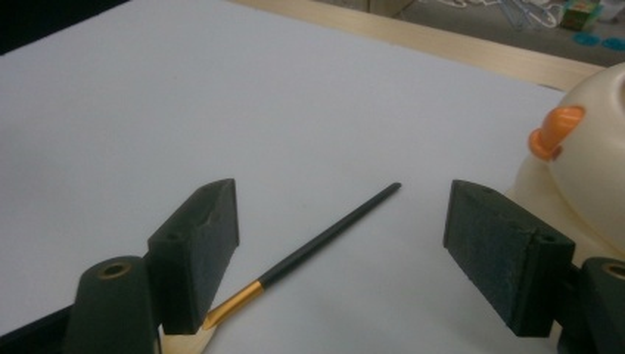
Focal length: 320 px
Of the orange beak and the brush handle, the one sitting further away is the brush handle.
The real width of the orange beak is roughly 0.010 metres.
